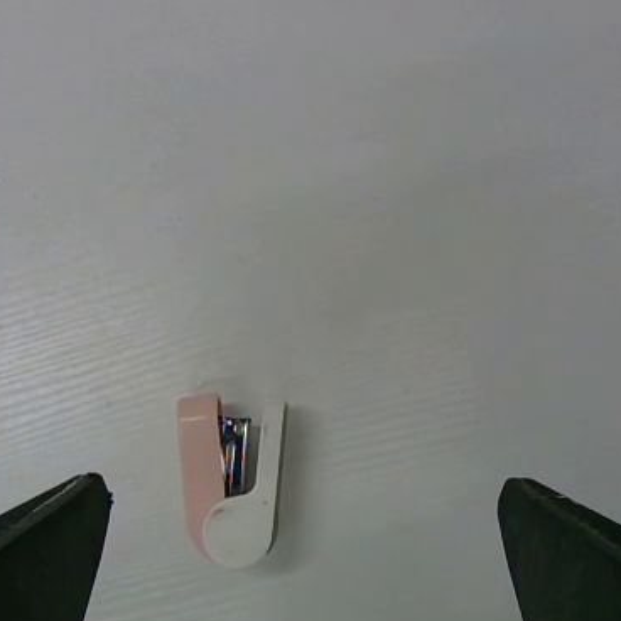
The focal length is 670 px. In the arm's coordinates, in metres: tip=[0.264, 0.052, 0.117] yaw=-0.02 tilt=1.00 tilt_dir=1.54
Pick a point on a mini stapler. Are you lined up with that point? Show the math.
Mini stapler: at (233, 478)
Spot straight below the gripper: (300, 494)
Error right in the picture ≈ -0.024 m
Error up in the picture ≈ 0.007 m
Picture right, in the arm's axes = (cos(yaw), sin(yaw)) = (cos(-0.02), sin(-0.02)) = (1.000, -0.020)
Picture up, in the arm's axes = (-sin(yaw), cos(yaw)) = (0.020, 1.000)
Move = error right * picture right + error up * picture up = -0.024 * (1.000, -0.020) + 0.007 * (0.020, 1.000) = (-0.024, 0.007) m
Goal = tip + move = (0.264, 0.052) + (-0.024, 0.007) = (0.240, 0.059) m
Distance to move = sqrt((-0.024)^2 + 0.007^2) = 0.025 m
Lined up (within 0.02 m)? 0.025 >= 0.02, so no
